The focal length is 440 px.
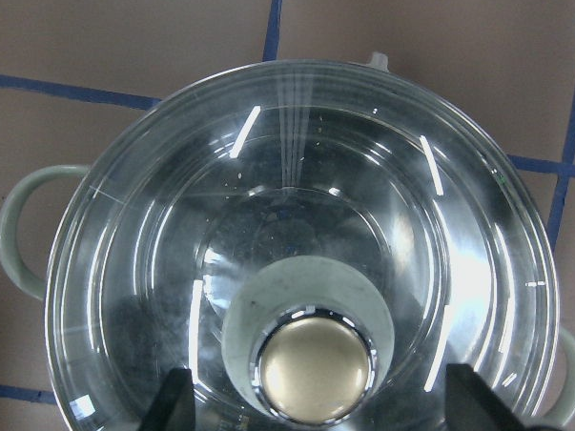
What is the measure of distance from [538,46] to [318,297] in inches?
11.73

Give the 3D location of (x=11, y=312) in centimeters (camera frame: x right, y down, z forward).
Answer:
(-21.3, 7.5, 34.0)

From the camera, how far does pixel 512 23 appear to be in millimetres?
332

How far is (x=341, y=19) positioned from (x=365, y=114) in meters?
0.16

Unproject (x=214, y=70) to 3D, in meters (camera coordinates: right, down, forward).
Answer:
(-0.055, -0.109, 0.329)

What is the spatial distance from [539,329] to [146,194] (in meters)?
0.20

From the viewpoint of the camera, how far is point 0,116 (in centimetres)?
32.9

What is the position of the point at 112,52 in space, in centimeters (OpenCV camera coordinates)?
(-13.0, -12.1, 32.6)

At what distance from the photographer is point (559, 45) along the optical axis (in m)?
0.33

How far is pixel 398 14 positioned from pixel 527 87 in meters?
0.11

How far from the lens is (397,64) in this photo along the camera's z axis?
1.089 feet

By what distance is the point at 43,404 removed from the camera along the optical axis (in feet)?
1.13

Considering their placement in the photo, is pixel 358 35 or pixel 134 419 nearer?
pixel 134 419

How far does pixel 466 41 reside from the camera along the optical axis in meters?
0.33

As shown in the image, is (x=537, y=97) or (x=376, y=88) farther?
(x=537, y=97)

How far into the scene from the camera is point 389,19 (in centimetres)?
32.9

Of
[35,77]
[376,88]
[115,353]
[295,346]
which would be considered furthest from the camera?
[35,77]

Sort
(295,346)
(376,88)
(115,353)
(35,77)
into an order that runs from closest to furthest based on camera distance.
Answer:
1. (295,346)
2. (376,88)
3. (115,353)
4. (35,77)

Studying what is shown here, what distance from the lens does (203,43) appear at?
32.8 centimetres

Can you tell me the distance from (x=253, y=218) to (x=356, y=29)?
0.604 ft

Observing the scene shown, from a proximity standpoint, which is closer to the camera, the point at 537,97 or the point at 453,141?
the point at 453,141

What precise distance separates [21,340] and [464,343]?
321mm

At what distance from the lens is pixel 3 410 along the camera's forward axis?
0.34m
